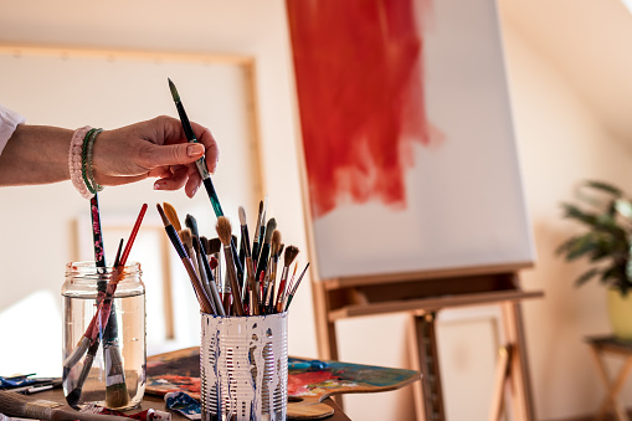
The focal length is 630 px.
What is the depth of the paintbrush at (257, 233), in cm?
73.9
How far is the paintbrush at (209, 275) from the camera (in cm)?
68.3
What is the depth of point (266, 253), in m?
0.724
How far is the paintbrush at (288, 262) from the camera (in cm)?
72.7
